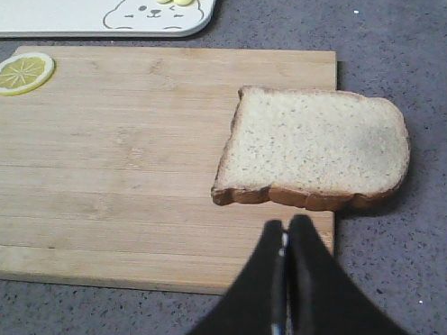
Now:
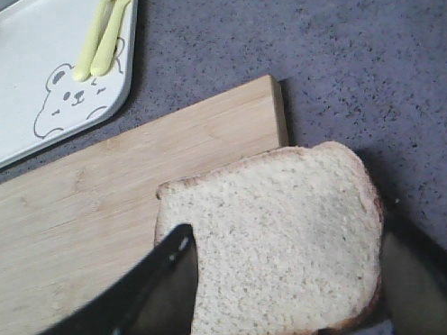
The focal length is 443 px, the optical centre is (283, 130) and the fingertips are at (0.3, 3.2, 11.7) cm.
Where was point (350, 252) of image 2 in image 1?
[384, 160]
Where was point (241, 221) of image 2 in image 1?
[307, 123]
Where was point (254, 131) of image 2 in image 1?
[317, 81]
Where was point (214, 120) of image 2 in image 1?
[285, 64]
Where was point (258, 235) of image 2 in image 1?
[319, 134]
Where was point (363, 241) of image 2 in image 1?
[395, 156]
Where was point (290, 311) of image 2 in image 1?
[336, 180]
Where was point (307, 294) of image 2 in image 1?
[351, 173]
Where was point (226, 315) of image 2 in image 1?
[288, 172]
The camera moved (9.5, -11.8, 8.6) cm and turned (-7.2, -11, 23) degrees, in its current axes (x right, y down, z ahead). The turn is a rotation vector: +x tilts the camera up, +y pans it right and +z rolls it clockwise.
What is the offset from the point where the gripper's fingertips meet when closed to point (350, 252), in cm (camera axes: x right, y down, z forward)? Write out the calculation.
Same point in image 1: (384, 160)
Lens distortion: small
Corrected for the turn = (384, 160) rotated by (7.2, 11, -23) degrees = (470, 43)
Parallax in y = 43 - 252 = -209 px
Pixels from centre = 43 - 130 = -87 px
Depth = (focal length × move down - pixels from centre × move ahead) / parallax = (443 × (-11.8) - (-87) × 8.6) / (-209) = (-5227.4 - (-748.2)) / (-209) = -4479.2 / (-209) = 21.4 cm
Right of the camera = (x - centre x) × depth / focal length = (350 - 283) × 21.4 / 443 = 3.2 cm
Down from the camera = (y - centre y) × depth / focal length = (252 - 130) × 21.4 / 443 = 5.9 cm
From the fingertips = (right, down, depth) - fingertips = (3.2, 5.9, 21.4) - (0.3, 3.2, 11.7) = (2.9, 2.7, 9.7) cm
If I closed now, would that point be between the fingertips? no
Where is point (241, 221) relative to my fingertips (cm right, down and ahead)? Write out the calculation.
Same point in image 1: (307, 123)
Lens distortion: small
Corrected for the turn = (307, 123) rotated by (7.2, 11, -23) degrees = (377, 41)
Parallax in y = 41 - 221 = -180 px
Pixels from centre = 41 - 130 = -89 px
Depth = (focal length × move down - pixels from centre × move ahead) / parallax = (443 × (-11.8) - (-89) × 8.6) / (-180) = (-5227.4 - (-765.4)) / (-180) = -4462 / (-180) = 24.8 cm
Right of the camera = (x - centre x) × depth / focal length = (241 - 283) × 24.8 / 443 = -2.4 cm
Down from the camera = (y - centre y) × depth / focal length = (221 - 130) × 24.8 / 443 = 5.1 cm
From the fingertips = (right, down, depth) - fingertips = (-2.4, 5.1, 24.8) - (0.3, 3.2, 11.7) = (-2.7, 1.9, 13.1) cm
If I closed now, would that point be between the fingertips? no
